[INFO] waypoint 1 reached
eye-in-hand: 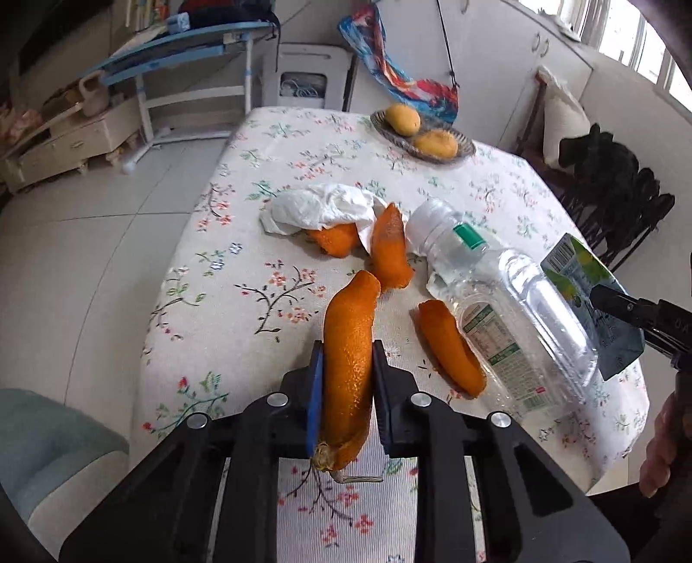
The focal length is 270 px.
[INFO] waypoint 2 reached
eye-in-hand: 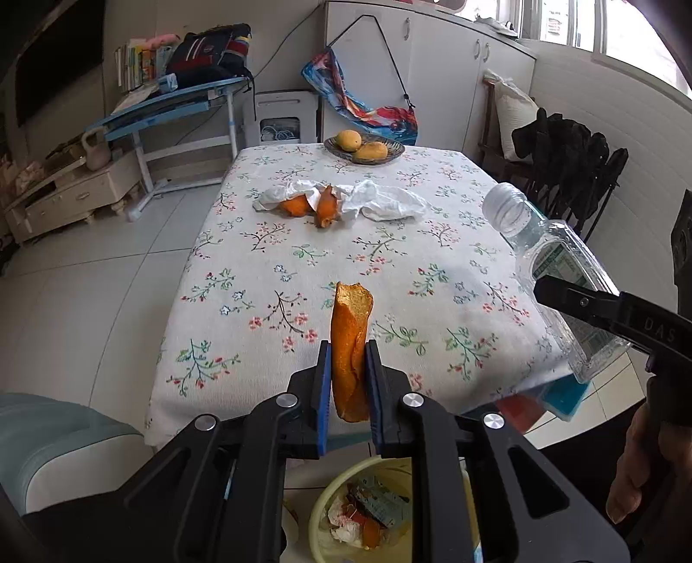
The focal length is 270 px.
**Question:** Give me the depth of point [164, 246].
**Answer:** 0.914 m.

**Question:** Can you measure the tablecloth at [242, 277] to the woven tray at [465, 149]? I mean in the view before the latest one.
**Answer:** 0.327 m.

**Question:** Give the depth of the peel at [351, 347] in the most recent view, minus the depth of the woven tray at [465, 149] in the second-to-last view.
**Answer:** -0.196 m.

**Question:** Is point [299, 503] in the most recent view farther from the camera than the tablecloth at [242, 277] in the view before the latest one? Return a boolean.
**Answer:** True

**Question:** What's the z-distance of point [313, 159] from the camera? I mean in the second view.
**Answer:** 0.431 m.

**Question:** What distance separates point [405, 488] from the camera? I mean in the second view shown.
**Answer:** 0.380 m.

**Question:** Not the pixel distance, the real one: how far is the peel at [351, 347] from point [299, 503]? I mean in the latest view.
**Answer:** 0.504 m.

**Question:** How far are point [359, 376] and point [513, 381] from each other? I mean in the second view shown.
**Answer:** 0.166 m.

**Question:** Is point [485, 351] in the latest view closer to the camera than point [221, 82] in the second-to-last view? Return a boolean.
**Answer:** True

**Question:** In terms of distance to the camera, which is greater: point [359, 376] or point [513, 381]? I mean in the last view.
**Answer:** Point [513, 381].

